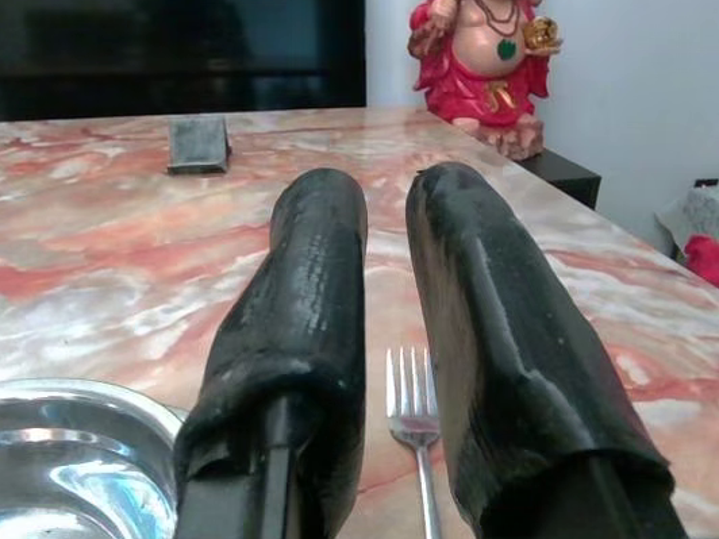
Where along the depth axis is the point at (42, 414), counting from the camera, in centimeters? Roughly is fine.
20cm
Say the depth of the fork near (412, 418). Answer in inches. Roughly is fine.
10in
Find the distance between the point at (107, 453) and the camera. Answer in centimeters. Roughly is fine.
19cm
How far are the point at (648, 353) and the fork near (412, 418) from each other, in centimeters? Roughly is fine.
15cm
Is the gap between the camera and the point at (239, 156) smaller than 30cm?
no
